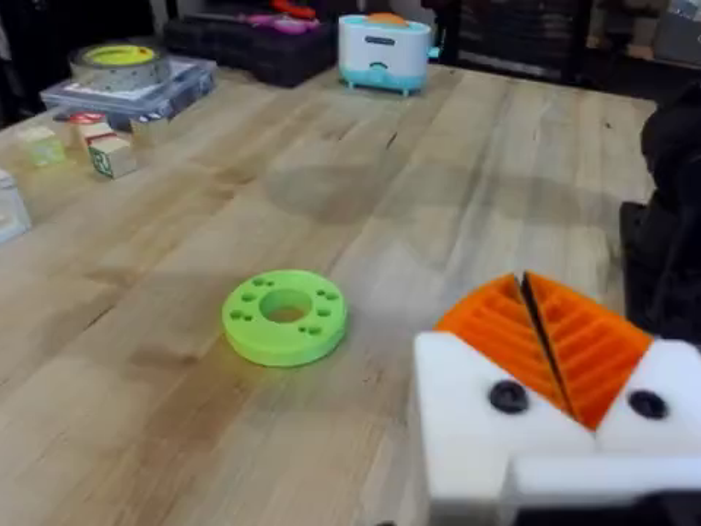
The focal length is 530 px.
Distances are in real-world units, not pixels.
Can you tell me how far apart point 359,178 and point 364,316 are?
0.728 ft

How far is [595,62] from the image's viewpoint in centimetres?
153.2

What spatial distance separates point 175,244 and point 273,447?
231 mm

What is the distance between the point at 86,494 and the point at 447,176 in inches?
17.78

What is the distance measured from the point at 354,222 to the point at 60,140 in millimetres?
326

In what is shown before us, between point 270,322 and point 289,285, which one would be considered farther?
point 289,285

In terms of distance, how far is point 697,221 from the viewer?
387mm

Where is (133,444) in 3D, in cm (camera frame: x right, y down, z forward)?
(-12.6, 10.6, 32.0)

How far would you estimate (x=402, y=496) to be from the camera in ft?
0.964

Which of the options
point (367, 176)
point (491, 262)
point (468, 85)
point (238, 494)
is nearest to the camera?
point (238, 494)

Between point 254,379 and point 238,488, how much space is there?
0.255 feet

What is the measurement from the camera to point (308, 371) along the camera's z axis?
0.365 metres

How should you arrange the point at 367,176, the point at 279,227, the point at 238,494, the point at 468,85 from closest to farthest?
1. the point at 238,494
2. the point at 279,227
3. the point at 367,176
4. the point at 468,85

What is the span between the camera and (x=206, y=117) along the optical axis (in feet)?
2.305

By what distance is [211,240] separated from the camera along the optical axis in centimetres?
48.5

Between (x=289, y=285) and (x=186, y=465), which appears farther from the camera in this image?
(x=289, y=285)

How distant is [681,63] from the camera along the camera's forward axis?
56.83 inches

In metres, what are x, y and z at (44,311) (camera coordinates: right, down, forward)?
(-0.223, 0.036, 0.408)

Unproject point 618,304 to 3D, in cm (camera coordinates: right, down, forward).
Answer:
(22.4, 3.5, 42.8)

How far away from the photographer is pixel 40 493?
0.296 meters

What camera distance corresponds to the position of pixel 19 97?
2454 mm

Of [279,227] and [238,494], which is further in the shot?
[279,227]
